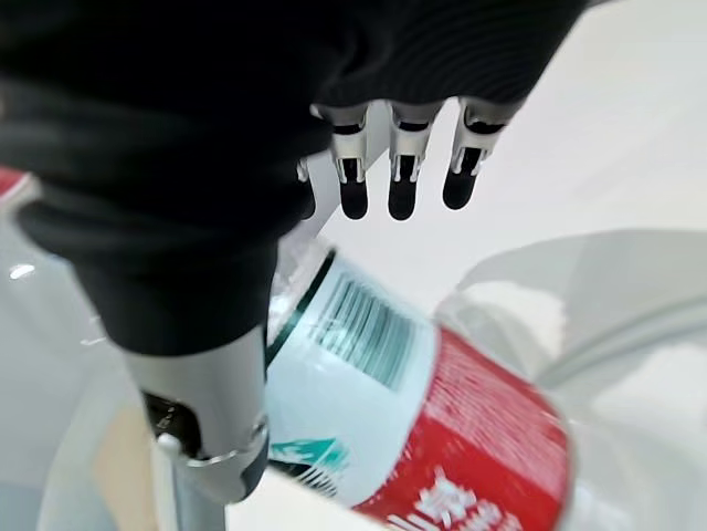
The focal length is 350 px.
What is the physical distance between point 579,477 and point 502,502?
0.07 m

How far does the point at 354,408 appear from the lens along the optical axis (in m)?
0.08

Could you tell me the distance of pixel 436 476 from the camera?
8.7 centimetres

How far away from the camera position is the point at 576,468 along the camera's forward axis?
0.13m

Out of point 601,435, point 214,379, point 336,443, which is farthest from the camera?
point 601,435

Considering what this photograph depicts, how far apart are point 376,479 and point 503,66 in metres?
0.09

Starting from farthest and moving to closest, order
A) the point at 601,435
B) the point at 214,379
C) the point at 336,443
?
the point at 601,435 > the point at 336,443 > the point at 214,379

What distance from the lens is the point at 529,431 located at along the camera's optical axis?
0.10m

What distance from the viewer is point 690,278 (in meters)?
0.14

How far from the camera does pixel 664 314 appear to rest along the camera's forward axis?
0.14 metres

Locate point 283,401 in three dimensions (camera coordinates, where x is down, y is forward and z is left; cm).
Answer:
(2.8, 8.1, 1.3)

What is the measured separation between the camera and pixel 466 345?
4.03 inches

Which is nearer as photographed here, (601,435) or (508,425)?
(508,425)

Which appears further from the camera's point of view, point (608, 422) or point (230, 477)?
point (608, 422)

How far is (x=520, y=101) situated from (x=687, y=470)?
0.454 ft

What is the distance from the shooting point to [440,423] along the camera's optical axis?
0.09 metres

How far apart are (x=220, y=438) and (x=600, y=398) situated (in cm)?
16.0

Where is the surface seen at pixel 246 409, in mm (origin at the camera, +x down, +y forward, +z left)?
(25, 68, 18)

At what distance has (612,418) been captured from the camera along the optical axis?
0.14 metres

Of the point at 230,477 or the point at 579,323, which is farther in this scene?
the point at 579,323

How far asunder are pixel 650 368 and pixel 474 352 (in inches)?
3.80

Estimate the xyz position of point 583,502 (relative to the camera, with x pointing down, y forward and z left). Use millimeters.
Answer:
(80, 127, -89)
